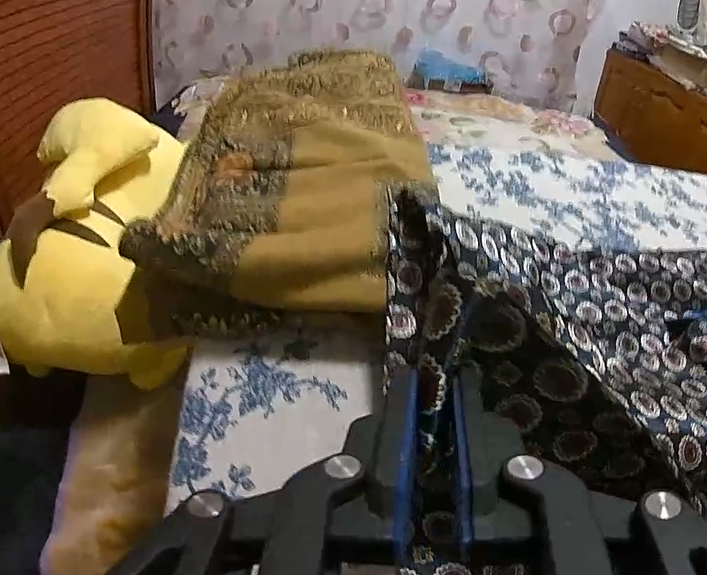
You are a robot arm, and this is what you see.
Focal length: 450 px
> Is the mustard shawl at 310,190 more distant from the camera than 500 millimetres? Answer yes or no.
no
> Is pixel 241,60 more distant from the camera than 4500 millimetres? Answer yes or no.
no
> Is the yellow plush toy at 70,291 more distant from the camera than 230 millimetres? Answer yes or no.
yes
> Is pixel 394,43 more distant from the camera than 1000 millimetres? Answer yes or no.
yes
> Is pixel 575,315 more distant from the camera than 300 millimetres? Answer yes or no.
no
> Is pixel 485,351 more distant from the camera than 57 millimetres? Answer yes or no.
yes
